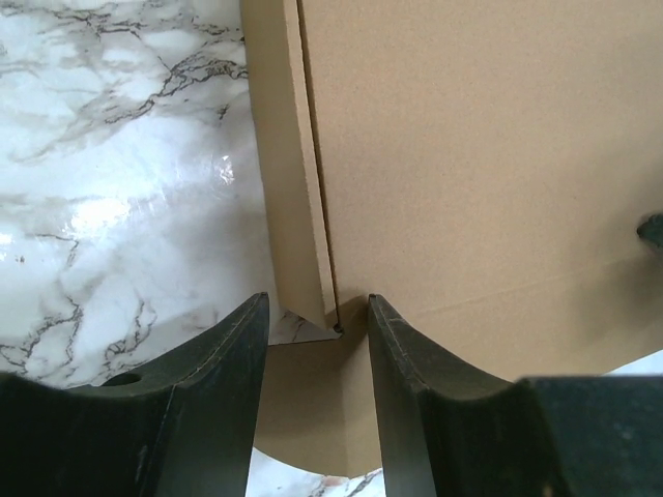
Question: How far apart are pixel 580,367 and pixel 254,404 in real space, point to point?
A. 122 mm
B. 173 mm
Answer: B

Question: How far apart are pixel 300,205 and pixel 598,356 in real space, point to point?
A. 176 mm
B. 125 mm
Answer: A

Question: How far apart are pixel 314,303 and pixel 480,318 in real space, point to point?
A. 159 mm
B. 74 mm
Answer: B

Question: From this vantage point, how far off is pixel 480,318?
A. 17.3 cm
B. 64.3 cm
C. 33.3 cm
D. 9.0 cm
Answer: A

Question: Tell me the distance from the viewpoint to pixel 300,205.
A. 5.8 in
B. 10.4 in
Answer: A

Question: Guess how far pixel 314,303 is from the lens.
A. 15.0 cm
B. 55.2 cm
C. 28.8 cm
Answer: A

